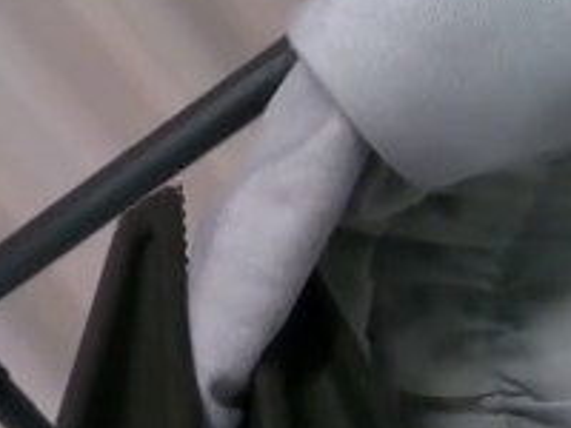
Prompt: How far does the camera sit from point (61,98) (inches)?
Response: 40.3 inches

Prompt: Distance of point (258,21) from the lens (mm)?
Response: 1034 millimeters

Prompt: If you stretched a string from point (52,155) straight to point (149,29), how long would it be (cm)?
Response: 18.2 centimeters

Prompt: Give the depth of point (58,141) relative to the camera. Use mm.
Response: 1041 millimeters

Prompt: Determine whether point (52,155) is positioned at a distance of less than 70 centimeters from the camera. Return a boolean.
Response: False

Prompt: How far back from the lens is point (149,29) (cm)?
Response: 101.4 centimeters

